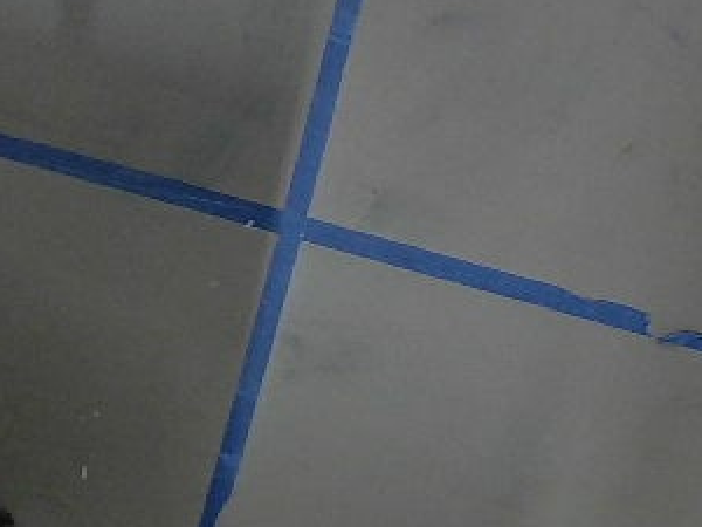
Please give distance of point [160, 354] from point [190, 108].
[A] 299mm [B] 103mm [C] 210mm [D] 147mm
[B]
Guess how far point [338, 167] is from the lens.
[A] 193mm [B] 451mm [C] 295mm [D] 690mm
[B]
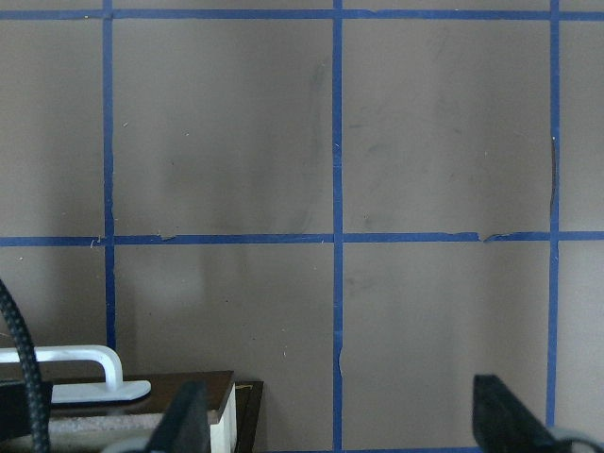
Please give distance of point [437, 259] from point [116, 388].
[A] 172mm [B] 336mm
[B]
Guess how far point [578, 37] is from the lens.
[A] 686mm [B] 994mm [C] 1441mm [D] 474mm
[D]
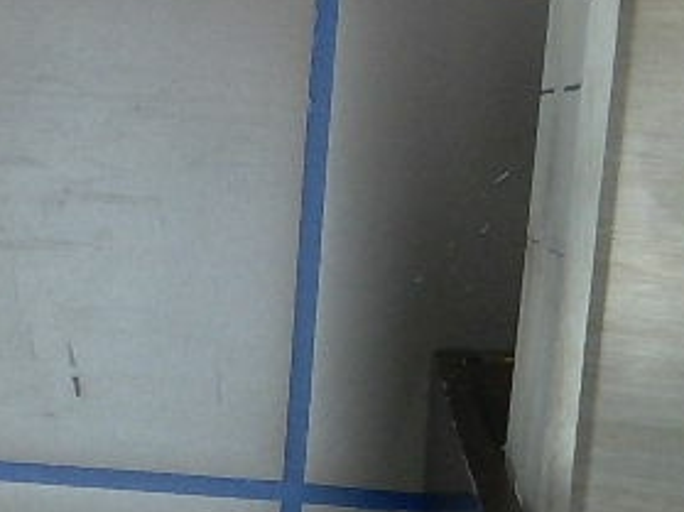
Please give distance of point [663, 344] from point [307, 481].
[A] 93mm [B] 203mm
[B]
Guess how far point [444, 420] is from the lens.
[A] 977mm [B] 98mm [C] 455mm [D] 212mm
[C]
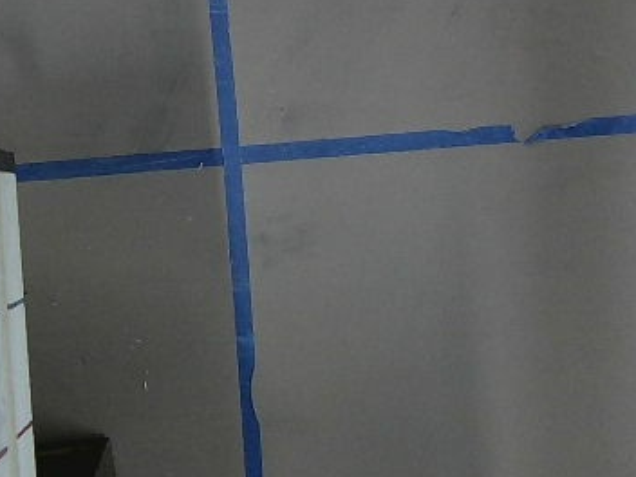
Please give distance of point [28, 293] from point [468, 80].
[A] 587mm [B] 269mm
[B]
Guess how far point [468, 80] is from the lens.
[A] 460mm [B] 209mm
[A]
